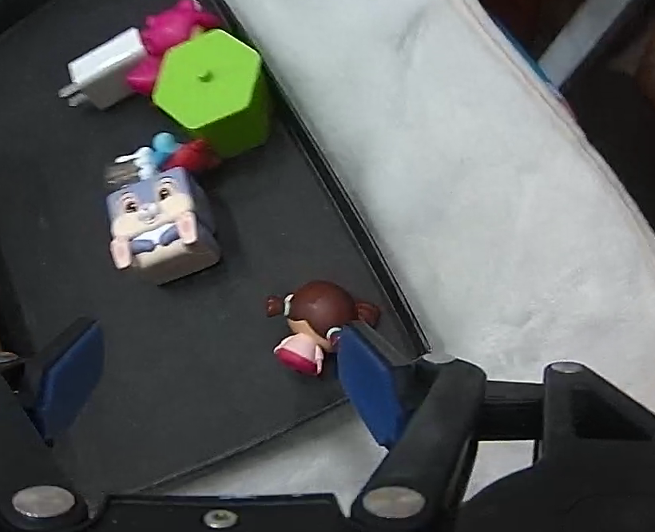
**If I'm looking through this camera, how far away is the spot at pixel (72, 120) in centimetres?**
35.0

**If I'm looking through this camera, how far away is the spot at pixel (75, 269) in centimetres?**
32.4

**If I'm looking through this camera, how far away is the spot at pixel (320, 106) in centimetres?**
31.7

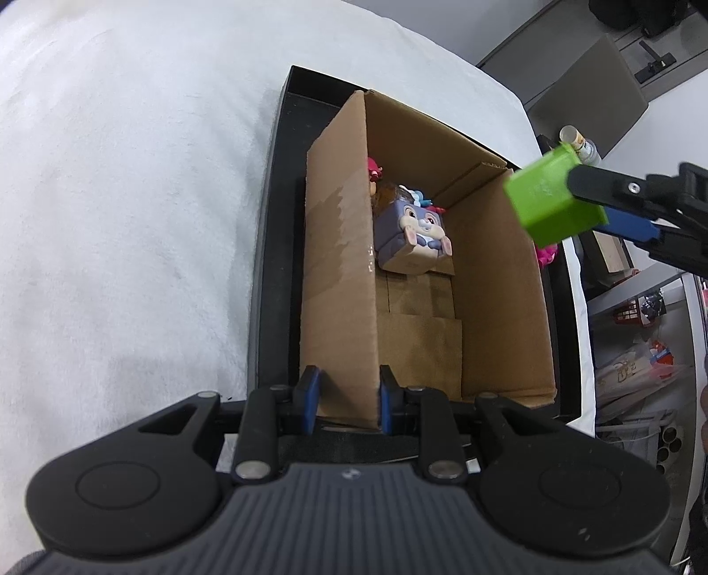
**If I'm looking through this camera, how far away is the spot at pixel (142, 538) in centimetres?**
3.5

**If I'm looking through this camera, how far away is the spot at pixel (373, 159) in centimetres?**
23.3

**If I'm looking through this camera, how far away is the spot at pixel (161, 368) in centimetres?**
17.7

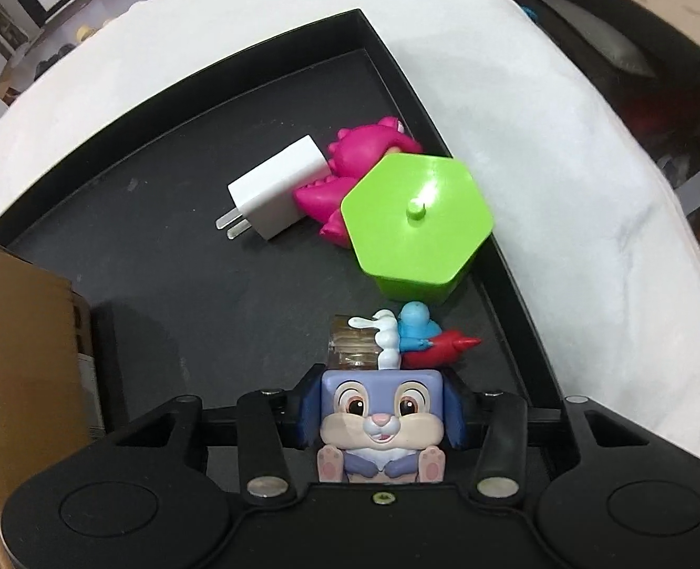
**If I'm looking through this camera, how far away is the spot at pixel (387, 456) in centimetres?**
10.7

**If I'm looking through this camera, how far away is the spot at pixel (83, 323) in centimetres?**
19.3

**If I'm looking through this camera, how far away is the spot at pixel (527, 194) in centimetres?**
17.5

